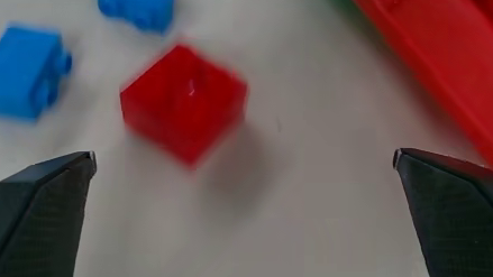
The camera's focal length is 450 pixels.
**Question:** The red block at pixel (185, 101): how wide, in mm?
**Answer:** 34 mm

